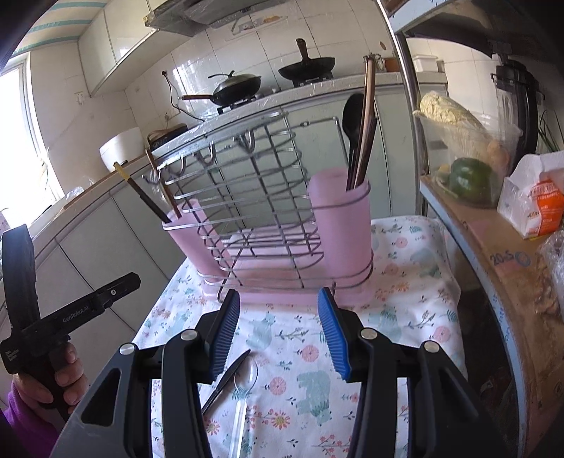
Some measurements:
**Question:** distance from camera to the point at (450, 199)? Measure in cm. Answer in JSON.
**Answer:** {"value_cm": 31.6}

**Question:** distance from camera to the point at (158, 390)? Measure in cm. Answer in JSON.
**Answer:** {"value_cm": 23.0}

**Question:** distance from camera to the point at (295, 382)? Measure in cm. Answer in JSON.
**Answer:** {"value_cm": 20.9}

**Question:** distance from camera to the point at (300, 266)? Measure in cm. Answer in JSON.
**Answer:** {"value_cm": 31.0}

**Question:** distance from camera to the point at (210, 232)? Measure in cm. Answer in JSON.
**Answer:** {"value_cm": 30.5}

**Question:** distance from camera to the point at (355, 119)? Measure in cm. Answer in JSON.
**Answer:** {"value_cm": 17.7}

